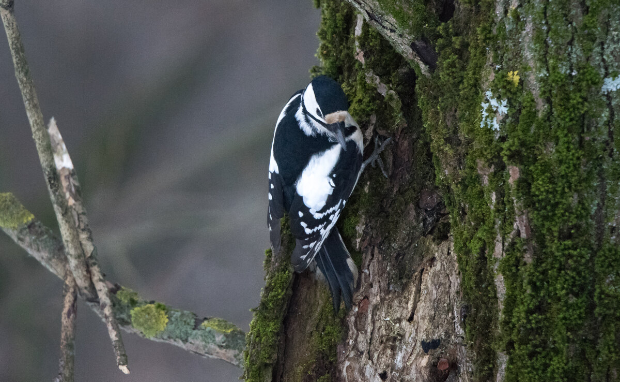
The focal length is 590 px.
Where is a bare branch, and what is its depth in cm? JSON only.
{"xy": [84, 237], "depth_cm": 52.6}
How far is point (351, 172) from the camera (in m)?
0.504
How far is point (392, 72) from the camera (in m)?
0.491
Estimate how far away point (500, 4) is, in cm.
37.4
